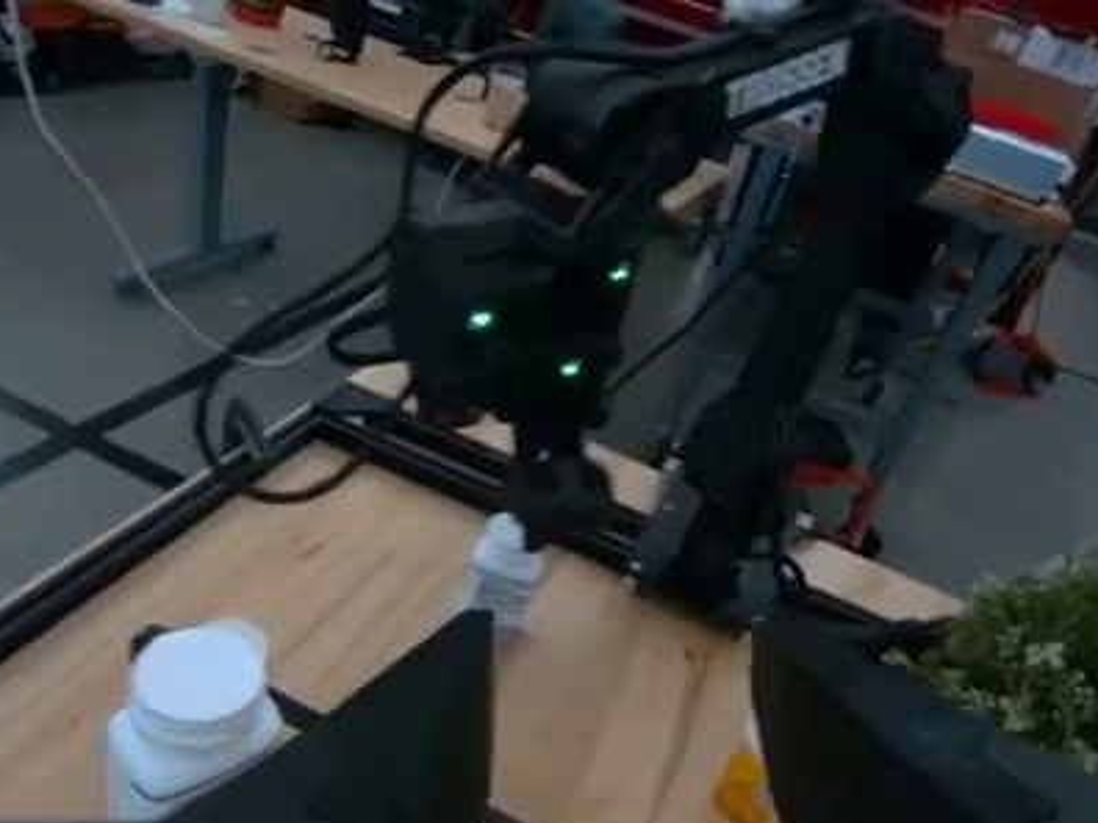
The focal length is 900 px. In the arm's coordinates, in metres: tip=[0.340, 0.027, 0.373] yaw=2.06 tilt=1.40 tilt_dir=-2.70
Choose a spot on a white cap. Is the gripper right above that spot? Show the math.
White cap: pixel (203, 666)
Going straight down, the gripper lands: below the image
Gap right in the image: about -0.086 m
Gap up in the image: about 0.131 m
Image right, in the arm's axes = (cos(yaw), sin(yaw)) = (cos(2.06), sin(2.06)) = (-0.470, 0.883)
Image up, in the arm's axes = (-sin(yaw), cos(yaw)) = (-0.883, -0.470)
Move = gap right * image right + gap up * image up = -0.086 * (-0.470, 0.883) + 0.131 * (-0.883, -0.470) = (-0.075, -0.138) m
Target = tip + move = (0.340, 0.027) + (-0.075, -0.138) = (0.265, -0.111) m
Distance to move = sqrt((-0.075)^2 + (-0.138)^2) = 0.157 m
Lined up (within 0.02 m)? 0.157 >= 0.02, so no
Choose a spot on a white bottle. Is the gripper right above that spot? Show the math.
White bottle: pixel (198, 721)
Going straight down, the gripper lands: below the image
Gap right in the image: about -0.080 m
Gap up in the image: about 0.111 m
Image right, in the arm's axes = (cos(yaw), sin(yaw)) = (cos(2.06), sin(2.06)) = (-0.470, 0.883)
Image up, in the arm's axes = (-sin(yaw), cos(yaw)) = (-0.883, -0.470)
Move = gap right * image right + gap up * image up = -0.080 * (-0.470, 0.883) + 0.111 * (-0.883, -0.470) = (-0.060, -0.123) m
Target = tip + move = (0.340, 0.027) + (-0.060, -0.123) = (0.280, -0.096) m
Distance to move = sqrt((-0.060)^2 + (-0.123)^2) = 0.137 m
Lined up (within 0.02 m)? 0.137 >= 0.02, so no
